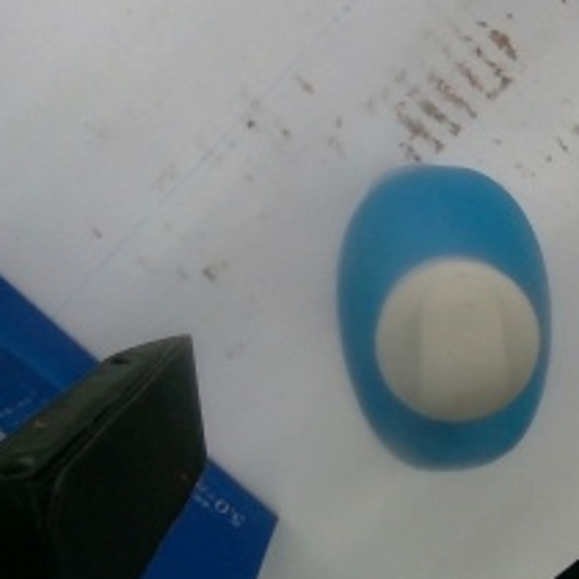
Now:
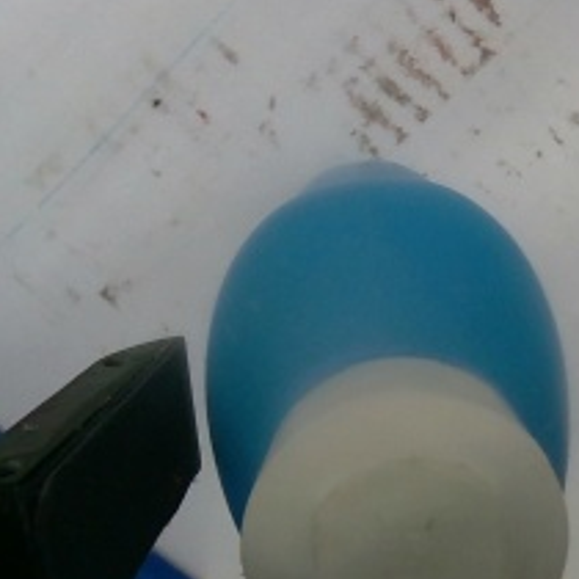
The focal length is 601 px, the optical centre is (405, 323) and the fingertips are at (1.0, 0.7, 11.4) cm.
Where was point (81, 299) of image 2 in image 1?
[188, 277]
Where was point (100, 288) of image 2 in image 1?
[203, 268]
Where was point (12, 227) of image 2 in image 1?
[138, 221]
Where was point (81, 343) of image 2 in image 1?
[186, 313]
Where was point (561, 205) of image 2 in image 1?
[566, 199]
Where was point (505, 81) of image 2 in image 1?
[521, 101]
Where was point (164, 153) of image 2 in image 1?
[255, 162]
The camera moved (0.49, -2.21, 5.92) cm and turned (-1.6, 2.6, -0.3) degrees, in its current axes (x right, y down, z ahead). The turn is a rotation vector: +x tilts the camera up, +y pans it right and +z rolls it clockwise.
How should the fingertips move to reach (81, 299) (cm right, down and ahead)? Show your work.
Same point in image 1: (188, 277)
Lens distortion: small
Without the rotation = (188, 277) rotated by (1.6, -2.6, 0.3) degrees = (156, 258)
Disparity in x = 156 - 81 = 75 px
Pixels from centre = 156 - 405 = -249 px
Depth = (focal length * move right - pixels from centre * move ahead) / disparity = (601 * 0.49 - (-249) * 5.92) / 75 = (294.49 - (-1474.08)) / 75 = 1768.57 / 75 = 23.6 cm
Right of the camera = (x - centre x) * depth / focal length = (81 - 405) * 23.6 / 601 = -12.7 cm
Down from the camera = (y - centre y) * depth / focal length = (299 - 323) * 23.6 / 601 = -0.9 cm
Offset = (right, down, depth) - fingertips = (-12.7, -0.9, 23.6) - (1.0, 0.7, 11.4) = (-13.7, -1.6, 12.2) cm
If I closed now, would that point be between the fingertips? no
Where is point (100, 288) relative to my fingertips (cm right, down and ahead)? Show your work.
Same point in image 1: (203, 268)
Lens distortion: small
Without the rotation = (203, 268) rotated by (1.6, -2.6, 0.3) degrees = (172, 249)
Disparity in x = 172 - 100 = 72 px
Pixels from centre = 172 - 405 = -233 px
Depth = (focal length * move right - pixels from centre * move ahead) / disparity = (601 * 0.49 - (-233) * 5.92) / 72 = (294.49 - (-1379.36)) / 72 = 1673.85 / 72 = 23.2 cm
Right of the camera = (x - centre x) * depth / focal length = (100 - 405) * 23.2 / 601 = -11.8 cm
Down from the camera = (y - centre y) * depth / focal length = (288 - 323) * 23.2 / 601 = -1.4 cm
Offset = (right, down, depth) - fingertips = (-11.8, -1.4, 23.2) - (1.0, 0.7, 11.4) = (-12.8, -2.1, 11.8) cm
If I closed now, would that point be between the fingertips? no
